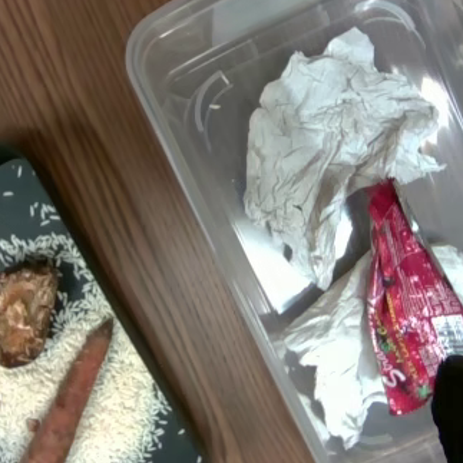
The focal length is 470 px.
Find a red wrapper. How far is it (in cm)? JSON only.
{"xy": [417, 316], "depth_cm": 27.2}
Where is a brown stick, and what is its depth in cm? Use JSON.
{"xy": [50, 443], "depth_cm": 28.7}
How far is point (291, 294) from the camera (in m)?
0.31
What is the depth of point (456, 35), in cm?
28.9
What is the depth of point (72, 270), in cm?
30.0
